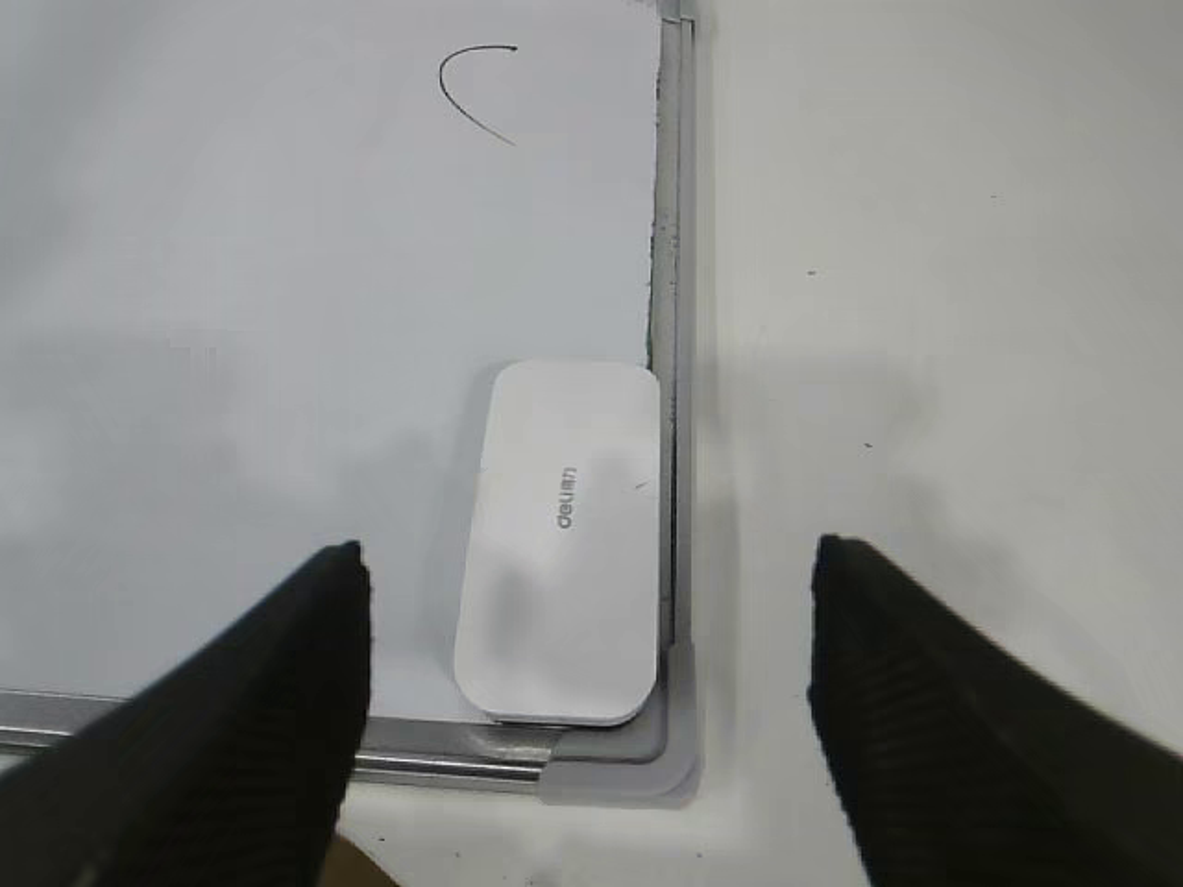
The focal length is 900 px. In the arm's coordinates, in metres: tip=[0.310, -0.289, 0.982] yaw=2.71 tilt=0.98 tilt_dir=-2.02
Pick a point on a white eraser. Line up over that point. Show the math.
White eraser: at (561, 538)
Going straight down, the gripper lands at: (562, 811)
Error right in the image ≈ -0.001 m
Error up in the image ≈ 0.076 m
Image right, in the arm's axes = (cos(yaw), sin(yaw)) = (cos(2.71), sin(2.71)) = (-0.908, 0.418)
Image up, in the arm's axes = (-sin(yaw), cos(yaw)) = (-0.418, -0.908)
Move = error right × image right + error up × image up = -0.001 × (-0.908, 0.418) + 0.076 × (-0.418, -0.908) = (-0.031, -0.069) m
New position = tip + move = (0.310, -0.289) + (-0.031, -0.069) = (0.279, -0.358) m
Length of the move = √((-0.031)² + (-0.069)²) = 0.076 m
Lined up already (within 0.02 m)? 0.076 ≥ 0.02, so no
